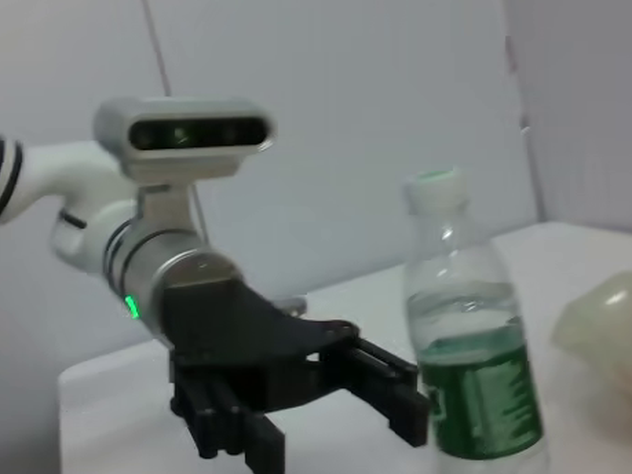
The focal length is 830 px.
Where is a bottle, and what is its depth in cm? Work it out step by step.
Location: (463, 316)
Edges: (414, 349), (523, 328)
Apparent span = √((523 − 414)² + (349 − 328)²) = 111 px
Physical span ≈ 5.7 cm
Distance = focal length × physical span / apparent span = 830 × 5.7 / 111 = 42.6 cm
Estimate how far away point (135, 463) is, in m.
0.593
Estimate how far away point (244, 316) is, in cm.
42.3
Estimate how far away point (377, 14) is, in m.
0.915
